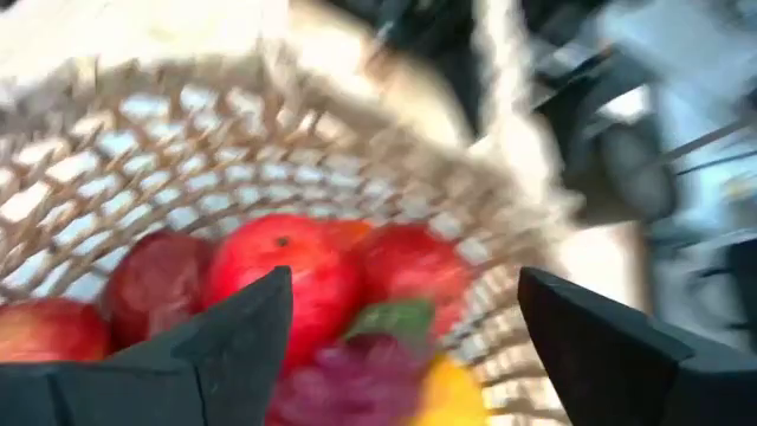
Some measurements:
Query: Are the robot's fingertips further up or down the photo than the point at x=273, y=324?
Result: up
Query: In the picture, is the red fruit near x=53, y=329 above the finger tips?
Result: no
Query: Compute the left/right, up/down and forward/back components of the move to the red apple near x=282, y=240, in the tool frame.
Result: 0.058 m to the left, 0.024 m down and 0.080 m forward
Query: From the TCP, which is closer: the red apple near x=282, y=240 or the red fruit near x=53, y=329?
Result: the red apple
